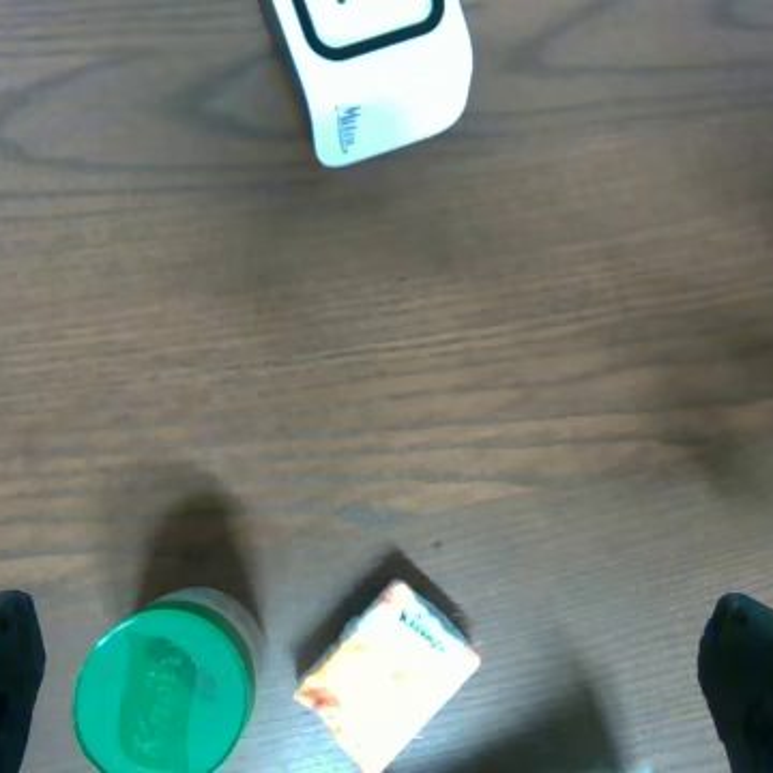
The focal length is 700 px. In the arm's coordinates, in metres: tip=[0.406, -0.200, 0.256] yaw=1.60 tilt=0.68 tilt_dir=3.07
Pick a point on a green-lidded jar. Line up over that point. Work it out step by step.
Green-lidded jar: at (172, 666)
Spot straight below the gripper: (316, 568)
Gap right in the image: about -0.055 m
Gap up in the image: about -0.033 m
Image right, in the arm's axes = (cos(yaw), sin(yaw)) = (cos(1.60), sin(1.60)) = (-0.029, 1.000)
Image up, in the arm's axes = (-sin(yaw), cos(yaw)) = (-1.000, -0.029)
Move = gap right * image right + gap up * image up = -0.055 * (-0.029, 1.000) + (-0.033) * (-1.000, -0.029) = (0.035, -0.054) m
New position = tip + move = (0.406, -0.200) + (0.035, -0.054) = (0.441, -0.254) m
Distance to move = sqrt(0.035^2 + (-0.054)^2) = 0.064 m
Lined up already (within 0.02 m)? 0.064 >= 0.02, so no
